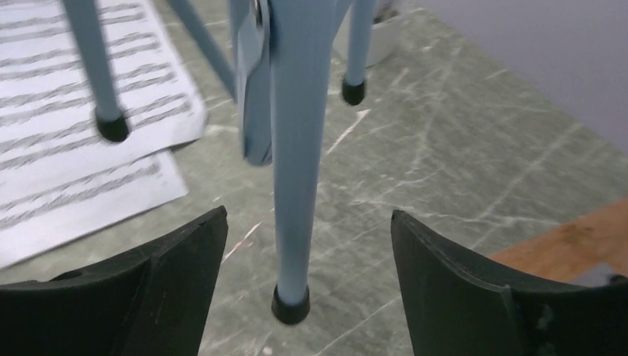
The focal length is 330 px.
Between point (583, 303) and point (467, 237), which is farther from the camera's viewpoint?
point (467, 237)

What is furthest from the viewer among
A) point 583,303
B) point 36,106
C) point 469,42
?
point 469,42

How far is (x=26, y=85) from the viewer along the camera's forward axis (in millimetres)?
345

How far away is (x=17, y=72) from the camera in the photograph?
349 mm

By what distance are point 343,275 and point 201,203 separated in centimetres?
16.2

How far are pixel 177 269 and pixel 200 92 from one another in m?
0.331

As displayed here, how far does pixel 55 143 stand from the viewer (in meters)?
0.326

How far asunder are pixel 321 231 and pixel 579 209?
37.7 centimetres

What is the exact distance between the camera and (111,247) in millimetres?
299

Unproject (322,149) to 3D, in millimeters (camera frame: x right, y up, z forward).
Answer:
(11, 34, 397)

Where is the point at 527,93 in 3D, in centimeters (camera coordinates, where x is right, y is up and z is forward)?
(35.7, 14.1, 53.7)

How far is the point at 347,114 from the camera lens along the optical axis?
1.406 feet

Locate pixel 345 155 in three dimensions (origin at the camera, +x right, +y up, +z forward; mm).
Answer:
(38, 28, 400)

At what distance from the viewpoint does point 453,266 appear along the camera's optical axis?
0.082m

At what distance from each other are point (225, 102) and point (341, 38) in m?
0.185

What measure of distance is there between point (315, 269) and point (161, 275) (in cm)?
25.5

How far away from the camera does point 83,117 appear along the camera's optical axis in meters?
0.344

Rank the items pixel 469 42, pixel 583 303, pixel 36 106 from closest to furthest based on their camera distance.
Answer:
1. pixel 583 303
2. pixel 36 106
3. pixel 469 42

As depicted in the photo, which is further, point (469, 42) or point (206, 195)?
point (469, 42)

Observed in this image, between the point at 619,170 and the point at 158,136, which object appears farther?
the point at 619,170

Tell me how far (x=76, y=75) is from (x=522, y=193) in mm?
567

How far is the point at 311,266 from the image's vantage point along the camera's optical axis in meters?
0.332

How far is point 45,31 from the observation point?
0.378m
